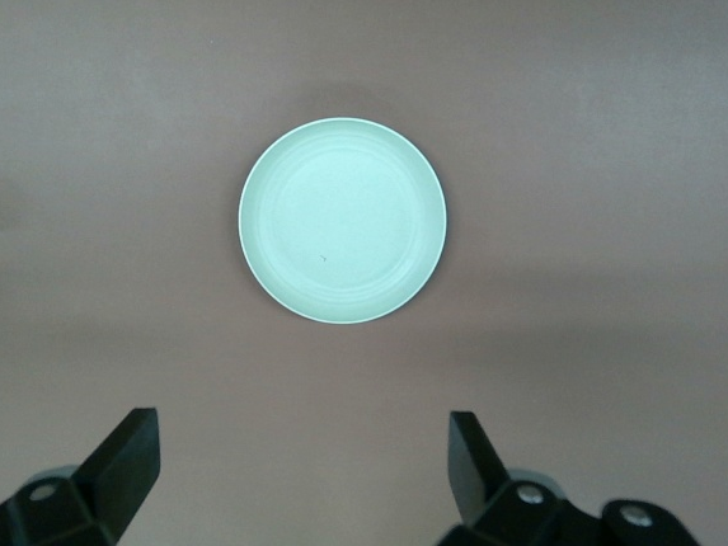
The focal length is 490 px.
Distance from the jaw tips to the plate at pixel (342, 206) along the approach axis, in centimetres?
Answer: 40.2
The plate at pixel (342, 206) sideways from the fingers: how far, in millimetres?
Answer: right 16
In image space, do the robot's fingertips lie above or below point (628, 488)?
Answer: above
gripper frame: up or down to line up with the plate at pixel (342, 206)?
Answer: up
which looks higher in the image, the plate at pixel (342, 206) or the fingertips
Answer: the plate at pixel (342, 206)
